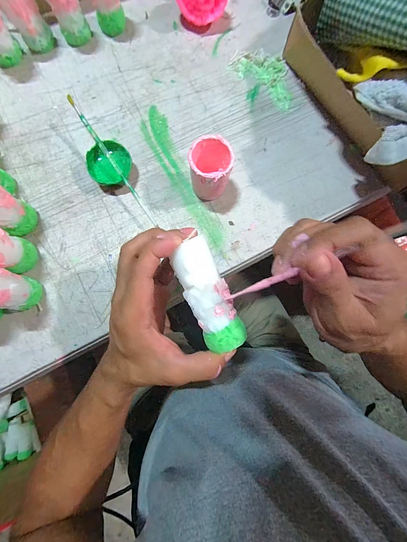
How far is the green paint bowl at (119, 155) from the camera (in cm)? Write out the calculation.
Edge pixels: (85, 163), (132, 163)
True size ≈ 6.0 cm
Apparent size = 132 - 85 = 47 px
Focal length ≈ 250 px
Depth = focal length * true size / apparent size = 250 * 6.0 / 47 = 31.9 cm
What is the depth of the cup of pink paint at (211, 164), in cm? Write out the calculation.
Edge pixels: (211, 135), (211, 201)
True size ≈ 7.9 cm
Apparent size = 201 - 135 = 66 px
Depth = focal length * true size / apparent size = 250 * 7.9 / 66 = 29.9 cm
